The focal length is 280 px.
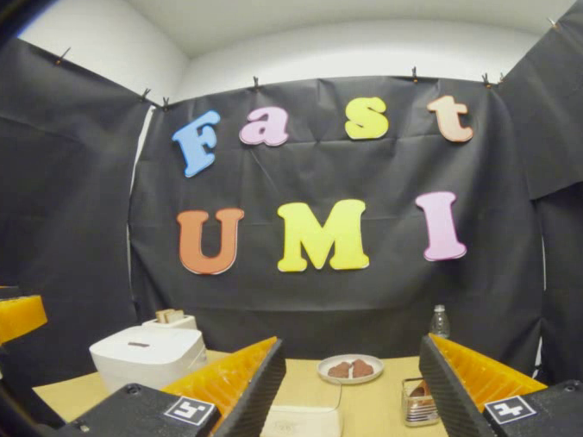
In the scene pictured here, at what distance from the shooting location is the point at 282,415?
47.1 cm

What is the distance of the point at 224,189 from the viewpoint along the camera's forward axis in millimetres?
1196

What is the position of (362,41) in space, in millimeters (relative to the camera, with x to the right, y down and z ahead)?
(436, -1517, 1620)

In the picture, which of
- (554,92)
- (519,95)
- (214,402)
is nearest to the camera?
(214,402)

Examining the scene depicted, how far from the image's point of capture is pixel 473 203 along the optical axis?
0.93m

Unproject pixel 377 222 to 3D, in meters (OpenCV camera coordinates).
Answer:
(0.335, 0.018, 1.041)

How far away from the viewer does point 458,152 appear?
101.9cm

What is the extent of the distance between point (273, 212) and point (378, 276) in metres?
0.51

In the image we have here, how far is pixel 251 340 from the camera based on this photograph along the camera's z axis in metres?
1.02

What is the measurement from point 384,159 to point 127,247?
1.23 meters

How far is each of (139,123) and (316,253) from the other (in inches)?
47.68

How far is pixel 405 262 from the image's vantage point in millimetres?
963

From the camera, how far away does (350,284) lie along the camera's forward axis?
39.41 inches

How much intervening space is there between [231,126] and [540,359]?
1904mm

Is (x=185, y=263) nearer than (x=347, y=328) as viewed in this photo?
No

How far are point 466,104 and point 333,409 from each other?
1521 mm

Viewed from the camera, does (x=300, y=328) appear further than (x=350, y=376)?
Yes

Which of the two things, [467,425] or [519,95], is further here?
[519,95]

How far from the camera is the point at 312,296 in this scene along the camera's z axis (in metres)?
1.02

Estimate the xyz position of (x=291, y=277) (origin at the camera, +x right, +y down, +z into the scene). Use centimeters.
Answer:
(-0.6, 26.0, 106.3)

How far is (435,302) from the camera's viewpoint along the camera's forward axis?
0.89 metres

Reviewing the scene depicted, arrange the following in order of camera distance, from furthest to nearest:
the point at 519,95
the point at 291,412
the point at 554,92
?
the point at 519,95 → the point at 554,92 → the point at 291,412

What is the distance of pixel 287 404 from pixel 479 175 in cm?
117.4
